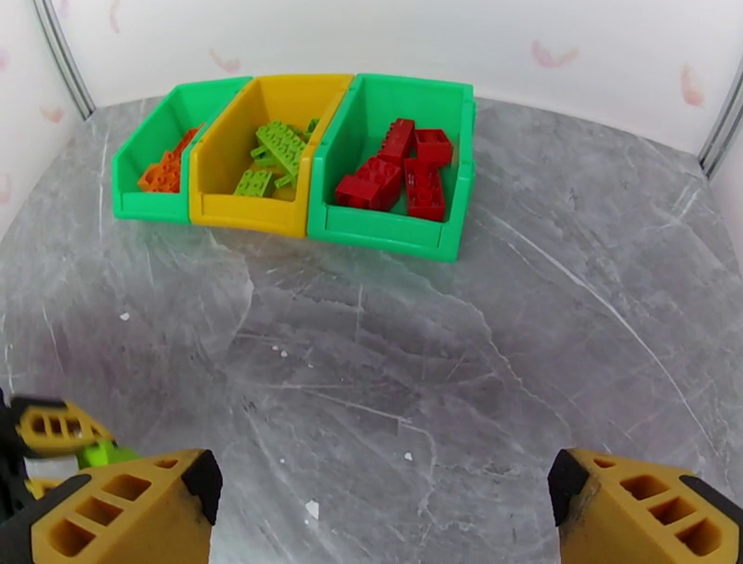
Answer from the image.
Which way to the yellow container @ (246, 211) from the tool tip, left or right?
left
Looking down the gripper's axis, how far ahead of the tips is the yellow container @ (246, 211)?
roughly 9.9 inches
